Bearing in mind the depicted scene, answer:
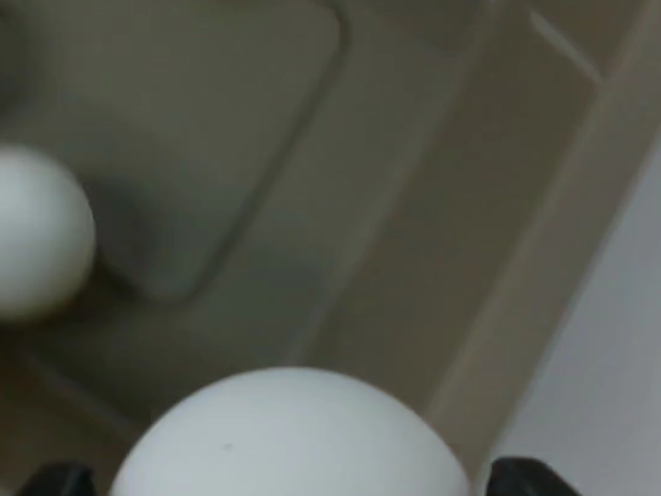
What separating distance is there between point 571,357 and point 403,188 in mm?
65

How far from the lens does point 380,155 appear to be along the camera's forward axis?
0.994 ft

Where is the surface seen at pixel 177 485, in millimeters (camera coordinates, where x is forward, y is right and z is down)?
(102, -14, 22)

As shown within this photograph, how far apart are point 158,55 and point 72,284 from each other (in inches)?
2.91

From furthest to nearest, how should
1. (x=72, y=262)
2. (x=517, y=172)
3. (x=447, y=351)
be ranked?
(x=72, y=262), (x=517, y=172), (x=447, y=351)

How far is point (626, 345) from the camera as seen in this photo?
30.8 centimetres

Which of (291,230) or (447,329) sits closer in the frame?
(447,329)

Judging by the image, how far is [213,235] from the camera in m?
0.292

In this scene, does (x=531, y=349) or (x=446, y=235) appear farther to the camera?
(x=446, y=235)

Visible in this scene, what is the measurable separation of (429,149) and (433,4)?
0.044 metres

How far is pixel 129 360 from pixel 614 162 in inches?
5.23

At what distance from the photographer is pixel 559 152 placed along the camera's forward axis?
216 mm

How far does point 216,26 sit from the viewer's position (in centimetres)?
30.4

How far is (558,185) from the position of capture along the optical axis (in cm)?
21.1

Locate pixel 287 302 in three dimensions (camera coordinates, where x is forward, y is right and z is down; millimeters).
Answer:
(292, -11, 15)

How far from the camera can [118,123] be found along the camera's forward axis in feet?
0.966

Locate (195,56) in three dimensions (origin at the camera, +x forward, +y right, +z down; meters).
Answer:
(0.301, -0.037, -0.052)

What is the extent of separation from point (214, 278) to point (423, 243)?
0.194 ft

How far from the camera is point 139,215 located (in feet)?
0.953

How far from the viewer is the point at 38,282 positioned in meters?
0.251

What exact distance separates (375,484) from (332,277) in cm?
19.3

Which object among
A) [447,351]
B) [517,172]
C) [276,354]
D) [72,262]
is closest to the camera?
[447,351]

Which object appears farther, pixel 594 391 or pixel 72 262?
pixel 594 391
